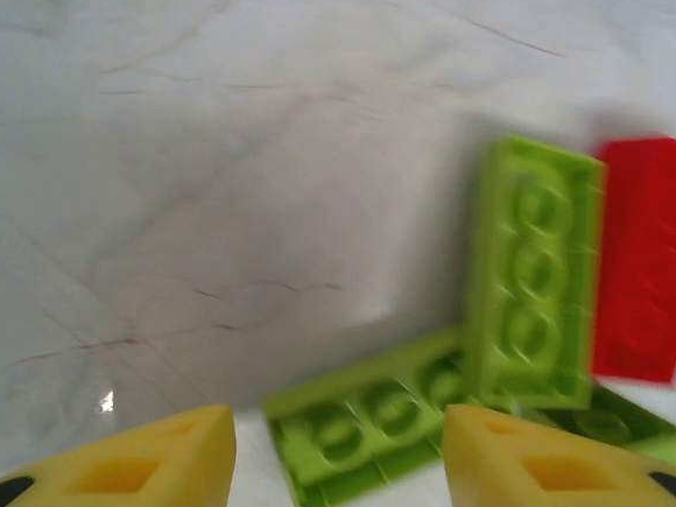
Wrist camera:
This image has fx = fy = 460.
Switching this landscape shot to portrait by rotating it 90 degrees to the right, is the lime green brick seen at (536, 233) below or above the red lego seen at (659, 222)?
Above

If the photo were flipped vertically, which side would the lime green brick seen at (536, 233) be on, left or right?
Right

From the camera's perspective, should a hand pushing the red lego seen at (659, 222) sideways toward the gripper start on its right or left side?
Right

